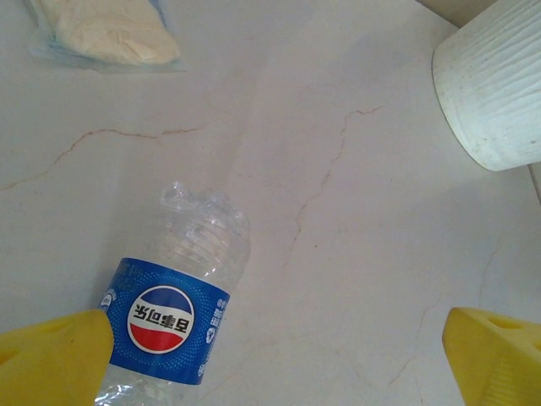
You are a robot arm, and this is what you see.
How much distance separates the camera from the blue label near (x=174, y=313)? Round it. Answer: 14 cm.
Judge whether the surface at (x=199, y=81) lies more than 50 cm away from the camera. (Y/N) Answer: N.
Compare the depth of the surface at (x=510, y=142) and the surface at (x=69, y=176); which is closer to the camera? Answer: The surface at (x=69, y=176).
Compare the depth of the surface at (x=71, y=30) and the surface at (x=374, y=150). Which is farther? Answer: The surface at (x=374, y=150).
